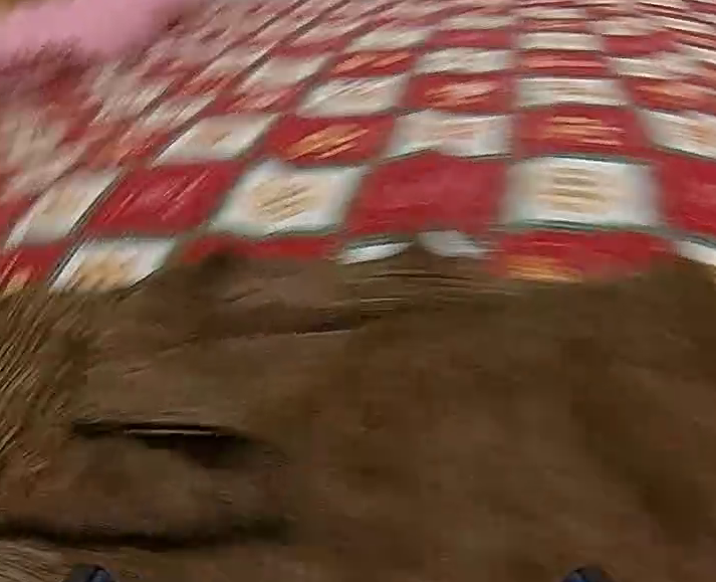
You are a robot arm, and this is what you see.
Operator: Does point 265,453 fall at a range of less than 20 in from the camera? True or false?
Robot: True.
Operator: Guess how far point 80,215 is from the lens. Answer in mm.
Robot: About 432 mm.
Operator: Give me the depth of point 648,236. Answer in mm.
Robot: About 302 mm.
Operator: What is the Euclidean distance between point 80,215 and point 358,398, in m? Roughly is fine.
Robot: About 0.30 m.
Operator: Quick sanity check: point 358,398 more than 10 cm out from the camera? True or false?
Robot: True.
